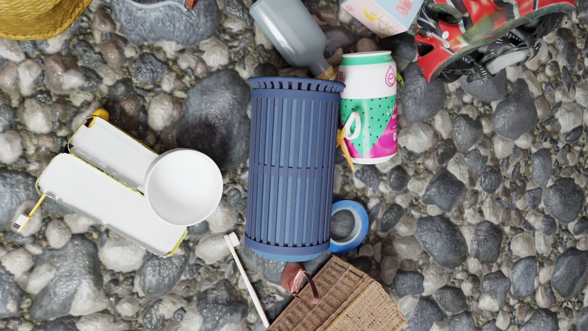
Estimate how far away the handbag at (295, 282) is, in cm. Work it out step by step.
Edge pixels: (288, 262), (315, 304)
Physical size parallel to the image plane ≈ 7.7 cm
Apparent size = √((315 - 288)² + (304 - 262)²) = 50 px
Focal length ≈ 420 px
Depth = focal length · physical size / apparent size = 420 · 7.7 / 50 = 64.7 cm
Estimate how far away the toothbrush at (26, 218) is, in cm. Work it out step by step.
Edge pixels: (104, 109), (12, 226)
Physical size parallel to the image plane ≈ 20.1 cm
Apparent size = √((104 - 12)² + (226 - 109)²) = 149 px
Depth = focal length · physical size / apparent size = 420 · 20.1 / 149 = 56.7 cm
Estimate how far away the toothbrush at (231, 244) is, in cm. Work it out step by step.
Edge pixels: (228, 234), (269, 326)
Physical size parallel to the image plane ≈ 16.2 cm
Apparent size = √((269 - 228)² + (326 - 234)²) = 101 px
Depth = focal length · physical size / apparent size = 420 · 16.2 / 101 = 67.4 cm
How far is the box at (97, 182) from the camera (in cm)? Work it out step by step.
Edge pixels: (52, 158), (180, 243)
Physical size parallel to the image plane ≈ 21.4 cm
Apparent size = √((180 - 52)² + (243 - 158)²) = 154 px
Depth = focal length · physical size / apparent size = 420 · 21.4 / 154 = 58.4 cm
